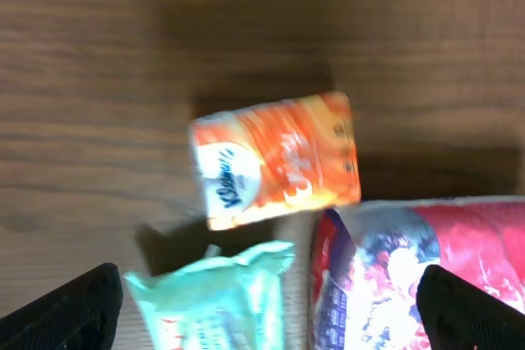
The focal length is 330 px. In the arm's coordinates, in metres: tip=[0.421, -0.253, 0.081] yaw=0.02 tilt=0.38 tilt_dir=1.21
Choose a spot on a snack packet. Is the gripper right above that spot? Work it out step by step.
Snack packet: pixel (512, 243)
Going straight down, the gripper lands at: (247, 229)
Gap right in the image ≈ 0.105 m
Gap up in the image ≈ -0.001 m
Image right, in the arm's axes = (cos(yaw), sin(yaw)) = (cos(0.02), sin(0.02)) = (1.000, 0.020)
Image up, in the arm's axes = (-sin(yaw), cos(yaw)) = (-0.020, 1.000)
Move = gap right · image right + gap up · image up = 0.105 · (1.000, 0.020) + (-0.001) · (-0.020, 1.000) = (0.105, 0.001) m
Target = tip + move = (0.421, -0.253) + (0.105, 0.001) = (0.526, -0.252) m
Length of the move = √(0.105² + 0.001²) = 0.105 m
Lined up (within 0.02 m)? 0.105 ≥ 0.02, so no
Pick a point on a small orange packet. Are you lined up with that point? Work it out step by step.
Small orange packet: pixel (275, 148)
Going straight down, the gripper lands at: (247, 229)
Gap right in the image ≈ 0.012 m
Gap up in the image ≈ 0.036 m
Image right, in the arm's axes = (cos(yaw), sin(yaw)) = (cos(0.02), sin(0.02)) = (1.000, 0.020)
Image up, in the arm's axes = (-sin(yaw), cos(yaw)) = (-0.020, 1.000)
Move = gap right · image right + gap up · image up = 0.012 · (1.000, 0.020) + 0.036 · (-0.020, 1.000) = (0.011, 0.036) m
Target = tip + move = (0.421, -0.253) + (0.011, 0.036) = (0.432, -0.217) m
Length of the move = √(0.011² + 0.036²) = 0.038 m
Lined up (within 0.02 m)? 0.038 ≥ 0.02, so no
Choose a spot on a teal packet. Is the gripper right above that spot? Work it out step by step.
Teal packet: pixel (211, 304)
Going straight down, the gripper lands at: (247, 229)
Gap right in the image ≈ -0.017 m
Gap up in the image ≈ -0.035 m
Image right, in the arm's axes = (cos(yaw), sin(yaw)) = (cos(0.02), sin(0.02)) = (1.000, 0.020)
Image up, in the arm's axes = (-sin(yaw), cos(yaw)) = (-0.020, 1.000)
Move = gap right · image right + gap up · image up = -0.017 · (1.000, 0.020) + (-0.035) · (-0.020, 1.000) = (-0.016, -0.035) m
Target = tip + move = (0.421, -0.253) + (-0.016, -0.035) = (0.405, -0.288) m
Length of the move = √((-0.016)² + (-0.035)²) = 0.038 m
Lined up (within 0.02 m)? 0.038 ≥ 0.02, so no
